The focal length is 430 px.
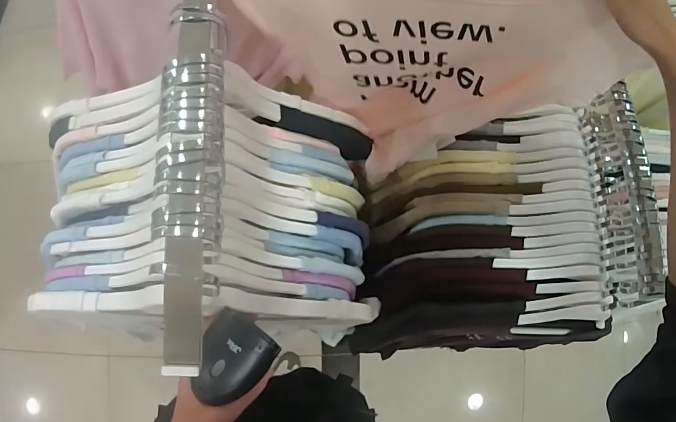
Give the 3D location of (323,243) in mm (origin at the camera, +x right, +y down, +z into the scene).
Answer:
(-17, 38, 499)

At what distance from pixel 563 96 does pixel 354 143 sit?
28.3 centimetres

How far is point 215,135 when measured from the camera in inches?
12.14

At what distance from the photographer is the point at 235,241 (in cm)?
39.4

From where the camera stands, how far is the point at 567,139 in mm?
501

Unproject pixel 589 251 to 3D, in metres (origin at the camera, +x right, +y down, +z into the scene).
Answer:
(0.319, 0.038, 0.462)

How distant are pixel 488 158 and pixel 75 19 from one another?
1.912ft

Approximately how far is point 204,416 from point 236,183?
0.23m

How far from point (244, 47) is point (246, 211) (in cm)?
31.9

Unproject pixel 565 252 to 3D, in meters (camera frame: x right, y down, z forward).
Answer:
(0.289, 0.041, 0.475)

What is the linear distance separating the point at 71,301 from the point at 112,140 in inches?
7.53

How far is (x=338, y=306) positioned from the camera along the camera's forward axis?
0.48 meters

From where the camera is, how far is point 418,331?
1.791 ft

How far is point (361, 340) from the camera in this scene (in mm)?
608

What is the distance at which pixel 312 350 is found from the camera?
145.6 centimetres

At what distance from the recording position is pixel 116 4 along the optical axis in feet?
1.48

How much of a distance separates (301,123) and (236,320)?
0.27 meters

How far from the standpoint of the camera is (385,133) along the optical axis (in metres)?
0.58
